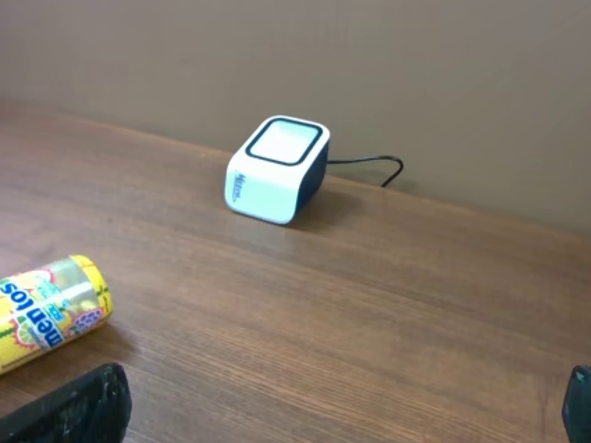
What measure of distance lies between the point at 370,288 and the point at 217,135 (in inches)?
15.83

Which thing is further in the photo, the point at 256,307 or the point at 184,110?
the point at 184,110

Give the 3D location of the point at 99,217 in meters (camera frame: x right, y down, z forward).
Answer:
(-0.207, -0.005, 0.507)

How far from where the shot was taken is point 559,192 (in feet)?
1.78

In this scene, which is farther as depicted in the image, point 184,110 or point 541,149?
point 184,110

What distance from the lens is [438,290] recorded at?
1.384ft

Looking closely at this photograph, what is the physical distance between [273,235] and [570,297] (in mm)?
312

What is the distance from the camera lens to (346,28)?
0.57m

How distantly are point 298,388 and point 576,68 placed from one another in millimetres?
461

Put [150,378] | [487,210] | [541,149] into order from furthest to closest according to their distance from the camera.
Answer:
[487,210], [541,149], [150,378]

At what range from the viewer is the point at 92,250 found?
45.0 cm

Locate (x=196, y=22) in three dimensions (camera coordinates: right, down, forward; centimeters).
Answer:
(-13.6, -27.9, 64.9)

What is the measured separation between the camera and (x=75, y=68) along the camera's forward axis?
770 millimetres

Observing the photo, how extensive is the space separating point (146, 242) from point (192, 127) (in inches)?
12.21

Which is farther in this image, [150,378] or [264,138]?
[264,138]

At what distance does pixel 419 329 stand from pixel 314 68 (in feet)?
1.27

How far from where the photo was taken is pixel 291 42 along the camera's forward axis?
60.5 centimetres

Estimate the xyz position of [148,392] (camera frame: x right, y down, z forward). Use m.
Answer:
(-0.095, 0.112, 0.307)

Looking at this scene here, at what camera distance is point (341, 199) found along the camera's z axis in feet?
1.93

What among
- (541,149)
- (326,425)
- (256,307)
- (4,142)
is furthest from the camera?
(4,142)

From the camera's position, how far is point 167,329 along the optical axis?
359 mm

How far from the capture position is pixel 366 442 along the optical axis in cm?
27.8

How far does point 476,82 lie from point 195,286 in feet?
1.32
